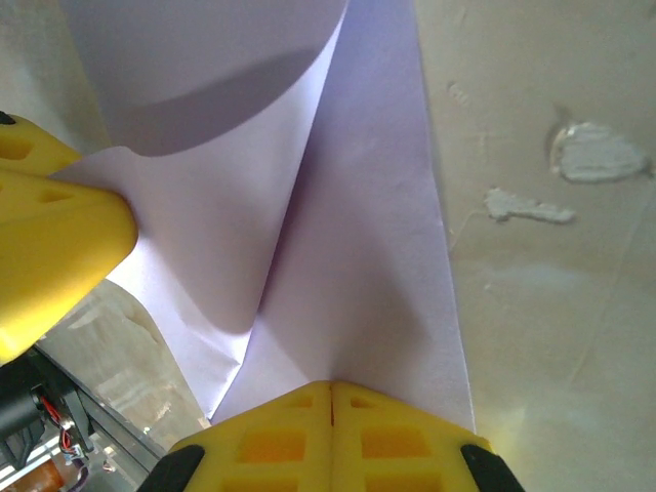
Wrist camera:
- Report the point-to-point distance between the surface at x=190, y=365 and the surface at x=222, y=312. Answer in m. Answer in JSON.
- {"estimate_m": 0.038}
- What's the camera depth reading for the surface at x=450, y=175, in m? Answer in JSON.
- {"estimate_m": 0.057}
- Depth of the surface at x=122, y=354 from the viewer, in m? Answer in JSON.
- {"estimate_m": 0.193}
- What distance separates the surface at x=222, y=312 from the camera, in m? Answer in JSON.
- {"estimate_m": 0.110}
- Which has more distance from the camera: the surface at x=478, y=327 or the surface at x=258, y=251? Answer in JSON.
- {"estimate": "surface at x=258, y=251"}
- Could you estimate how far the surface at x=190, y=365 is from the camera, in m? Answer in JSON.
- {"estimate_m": 0.135}
